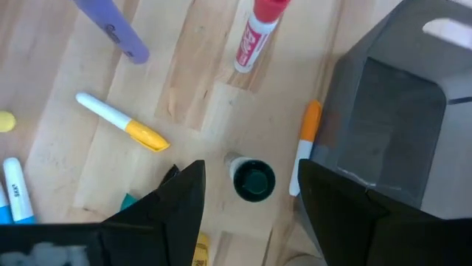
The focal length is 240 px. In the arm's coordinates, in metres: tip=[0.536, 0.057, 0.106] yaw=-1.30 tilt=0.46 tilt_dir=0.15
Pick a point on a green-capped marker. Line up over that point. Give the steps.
Green-capped marker: pixel (255, 181)
Where the gripper would land: (258, 173)
Error right in the image ≈ -0.002 m
Error up in the image ≈ -0.004 m
Image right, in the arm's axes = (cos(yaw), sin(yaw)) = (cos(-1.30), sin(-1.30)) = (0.267, -0.964)
Image up, in the arm's axes = (-sin(yaw), cos(yaw)) = (0.964, 0.267)
Move = error right × image right + error up × image up = -0.002 × (0.267, -0.964) + (-0.004) × (0.964, 0.267) = (-0.004, 0.001) m
Goal = tip + move = (0.536, 0.057) + (-0.004, 0.001) = (0.532, 0.058) m
Distance to move = √((-0.004)² + 0.001²) = 0.004 m
Lined up before the move (within 0.02 m)? 0.004 < 0.02, so yes
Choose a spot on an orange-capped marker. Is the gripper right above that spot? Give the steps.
Orange-capped marker: pixel (306, 144)
Where the gripper would land: (258, 173)
Error right in the image ≈ 0.060 m
Error up in the image ≈ 0.018 m
Image right, in the arm's axes = (cos(yaw), sin(yaw)) = (cos(-1.30), sin(-1.30)) = (0.267, -0.964)
Image up, in the arm's axes = (-sin(yaw), cos(yaw)) = (0.964, 0.267)
Move = error right × image right + error up × image up = 0.060 × (0.267, -0.964) + 0.018 × (0.964, 0.267) = (0.033, -0.053) m
Goal = tip + move = (0.536, 0.057) + (0.033, -0.053) = (0.569, 0.004) m
Distance to move = √(0.033² + (-0.053)²) = 0.062 m
Lined up (within 0.02 m)? 0.062 ≥ 0.02, so no
